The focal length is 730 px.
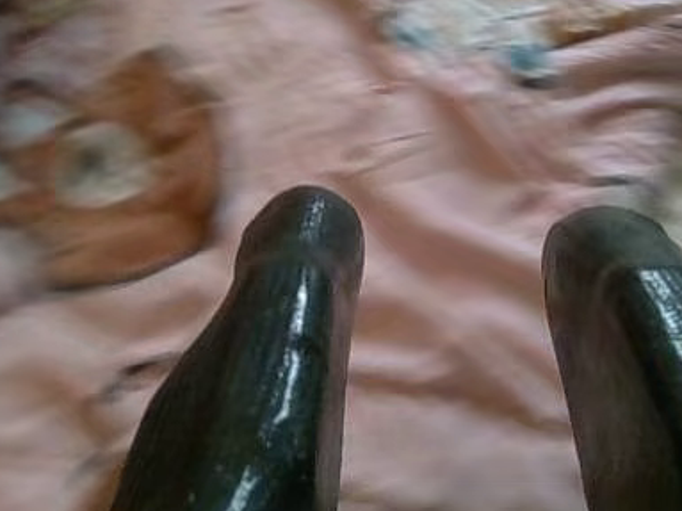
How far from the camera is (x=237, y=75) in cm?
51.0

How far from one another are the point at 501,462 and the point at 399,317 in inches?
2.91

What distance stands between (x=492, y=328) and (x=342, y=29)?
314 mm

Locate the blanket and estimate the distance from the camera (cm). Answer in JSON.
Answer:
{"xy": [362, 107], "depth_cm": 47.6}

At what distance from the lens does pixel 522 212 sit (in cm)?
39.3

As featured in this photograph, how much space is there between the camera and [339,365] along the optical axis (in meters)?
0.079

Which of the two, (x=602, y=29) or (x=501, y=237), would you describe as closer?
(x=501, y=237)

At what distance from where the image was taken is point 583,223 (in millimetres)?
93

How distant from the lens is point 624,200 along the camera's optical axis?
0.420m

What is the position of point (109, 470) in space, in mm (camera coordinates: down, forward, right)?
(82, 289, -88)

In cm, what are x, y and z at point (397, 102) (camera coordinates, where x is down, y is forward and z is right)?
(-9.9, 45.5, 3.7)

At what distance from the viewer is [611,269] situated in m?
0.077

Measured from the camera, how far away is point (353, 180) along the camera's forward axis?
1.365 ft

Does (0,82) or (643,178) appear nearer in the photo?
(643,178)

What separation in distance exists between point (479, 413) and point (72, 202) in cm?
26.4

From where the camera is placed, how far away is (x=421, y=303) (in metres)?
0.331

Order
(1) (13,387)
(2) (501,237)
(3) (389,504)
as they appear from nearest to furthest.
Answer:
(3) (389,504) → (1) (13,387) → (2) (501,237)

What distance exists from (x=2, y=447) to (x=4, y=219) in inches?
5.51
